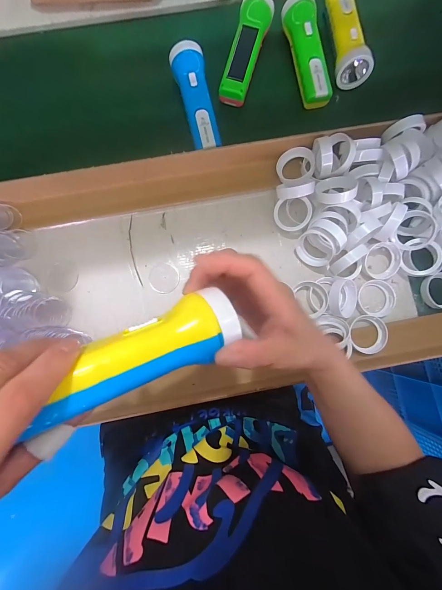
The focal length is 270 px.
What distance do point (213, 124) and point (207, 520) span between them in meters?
0.48

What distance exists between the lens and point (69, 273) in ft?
1.30

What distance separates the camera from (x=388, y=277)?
1.291ft

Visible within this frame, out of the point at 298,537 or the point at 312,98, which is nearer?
the point at 298,537

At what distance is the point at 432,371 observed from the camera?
0.71m

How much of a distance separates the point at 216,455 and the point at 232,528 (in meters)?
0.10

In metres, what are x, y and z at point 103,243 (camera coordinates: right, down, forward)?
(-0.176, -0.077, 0.401)

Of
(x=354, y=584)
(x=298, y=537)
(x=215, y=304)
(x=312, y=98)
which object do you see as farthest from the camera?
(x=312, y=98)

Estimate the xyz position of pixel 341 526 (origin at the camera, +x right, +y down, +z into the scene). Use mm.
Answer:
(153, 294, 339)

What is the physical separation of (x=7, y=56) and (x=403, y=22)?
701 millimetres

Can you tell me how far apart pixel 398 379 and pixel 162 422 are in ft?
2.65

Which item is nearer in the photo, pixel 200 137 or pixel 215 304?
pixel 215 304

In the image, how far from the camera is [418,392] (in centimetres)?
77.9

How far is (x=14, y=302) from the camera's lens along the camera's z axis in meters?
0.36

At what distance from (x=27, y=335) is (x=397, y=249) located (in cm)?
53.1

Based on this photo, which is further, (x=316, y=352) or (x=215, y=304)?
(x=316, y=352)

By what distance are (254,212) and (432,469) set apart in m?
0.35

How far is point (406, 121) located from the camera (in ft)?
1.20

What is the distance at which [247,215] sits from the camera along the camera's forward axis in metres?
0.40

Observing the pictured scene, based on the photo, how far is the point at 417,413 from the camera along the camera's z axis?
0.79 meters

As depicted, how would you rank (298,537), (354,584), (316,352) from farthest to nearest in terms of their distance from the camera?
(298,537)
(354,584)
(316,352)

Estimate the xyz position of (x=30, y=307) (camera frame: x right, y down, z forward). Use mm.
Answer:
(-262, 18, 367)

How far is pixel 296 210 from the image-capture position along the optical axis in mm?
406
